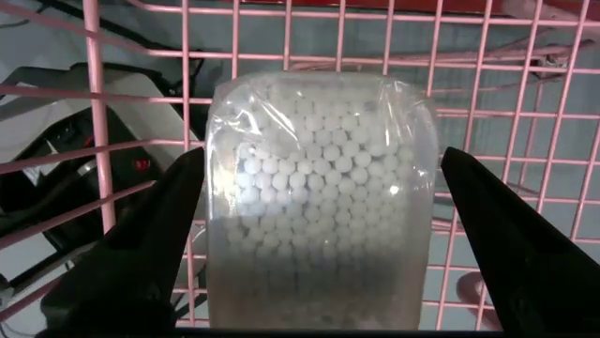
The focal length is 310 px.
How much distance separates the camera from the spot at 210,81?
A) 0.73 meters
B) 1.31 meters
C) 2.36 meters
A
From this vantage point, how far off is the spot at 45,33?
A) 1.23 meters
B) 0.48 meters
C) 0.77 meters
C
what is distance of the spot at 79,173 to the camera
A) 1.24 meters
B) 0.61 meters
B
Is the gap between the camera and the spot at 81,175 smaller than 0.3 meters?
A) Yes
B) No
B
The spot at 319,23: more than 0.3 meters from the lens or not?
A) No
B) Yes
B
